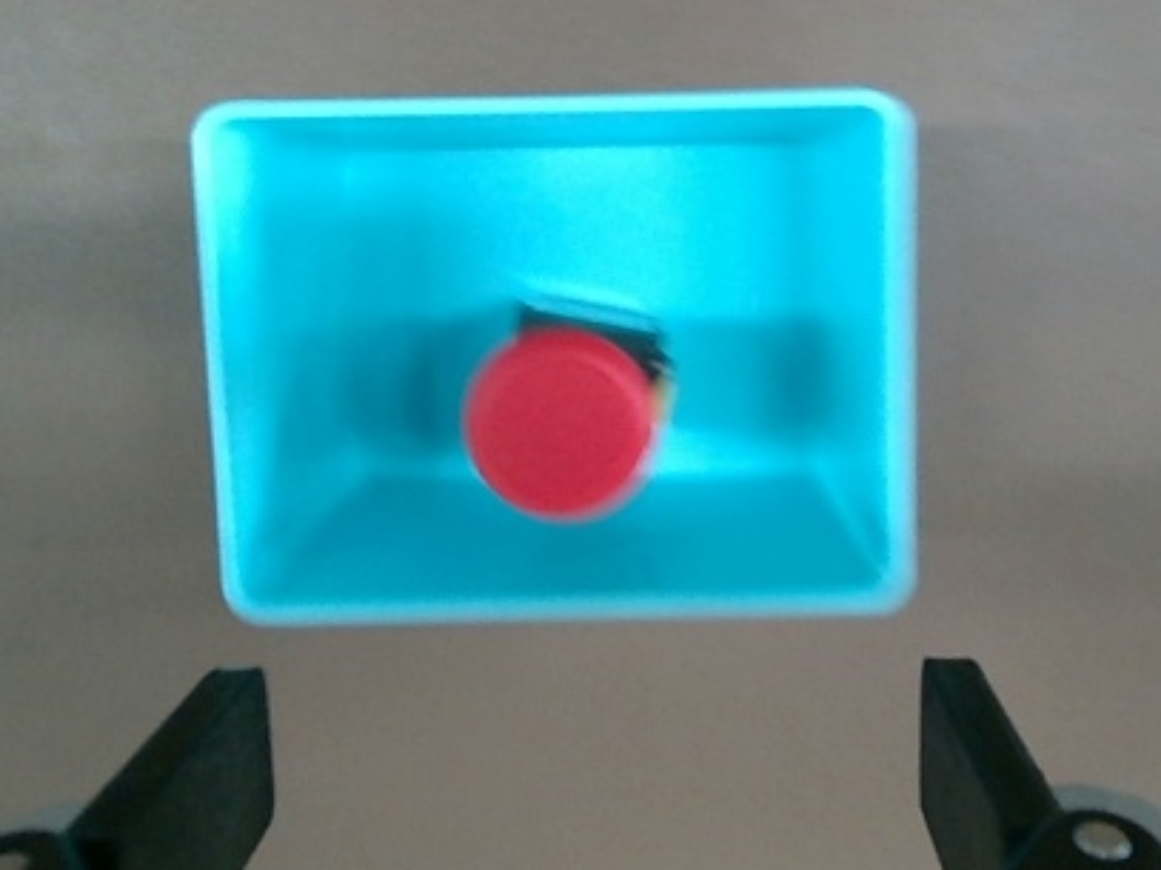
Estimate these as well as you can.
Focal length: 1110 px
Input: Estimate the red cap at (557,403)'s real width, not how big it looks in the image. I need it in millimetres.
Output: Close to 37mm.
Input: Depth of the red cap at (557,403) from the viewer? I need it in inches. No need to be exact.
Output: Approximately 9in.
